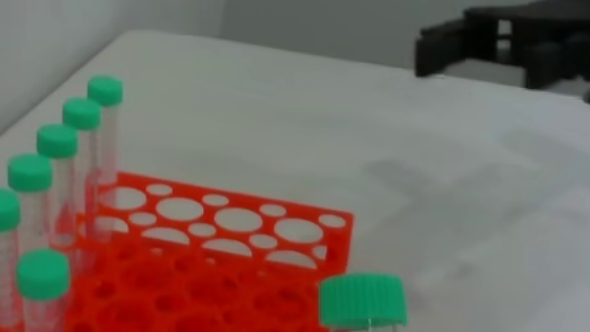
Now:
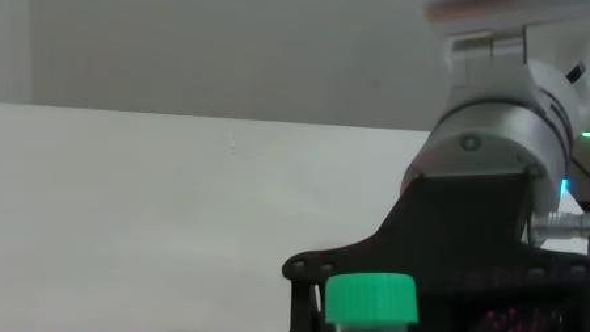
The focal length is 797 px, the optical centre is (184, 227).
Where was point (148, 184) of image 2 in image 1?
[312, 109]
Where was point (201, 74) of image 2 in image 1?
[378, 39]
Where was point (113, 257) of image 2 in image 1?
[274, 159]
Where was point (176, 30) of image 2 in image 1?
out of view
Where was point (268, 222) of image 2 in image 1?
[414, 150]
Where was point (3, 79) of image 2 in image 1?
[196, 25]
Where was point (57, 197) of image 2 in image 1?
[233, 110]
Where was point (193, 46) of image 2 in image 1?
[374, 12]
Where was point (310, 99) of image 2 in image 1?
[483, 73]
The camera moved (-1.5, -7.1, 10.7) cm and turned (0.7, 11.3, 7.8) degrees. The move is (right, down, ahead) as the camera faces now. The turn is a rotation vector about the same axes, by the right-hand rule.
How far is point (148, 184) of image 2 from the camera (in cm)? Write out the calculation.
Match in image 1: (312, 109)
Lens distortion: small
Corrected for the turn = (312, 109) rotated by (-0.7, -11.3, -7.8) degrees = (138, 115)
Parallax in y = 115 - 184 = -69 px
Pixels from centre = 115 - 227 = -112 px
Depth = (focal length * move down - pixels from centre * move ahead) / parallax = (797 * (-7.1) - (-112) * 10.7) / (-69) = (-5658.7 - (-1198.4)) / (-69) = -4460.3 / (-69) = 64.6 cm
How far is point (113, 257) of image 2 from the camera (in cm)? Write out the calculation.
Match in image 1: (274, 159)
Lens distortion: small
Corrected for the turn = (274, 159) rotated by (-0.7, -11.3, -7.8) degrees = (107, 168)
Parallax in y = 168 - 257 = -89 px
Pixels from centre = 168 - 227 = -59 px
Depth = (focal length * move down - pixels from centre * move ahead) / parallax = (797 * (-7.1) - (-59) * 10.7) / (-89) = (-5658.7 - (-631.3)) / (-89) = -5027.4 / (-89) = 56.5 cm
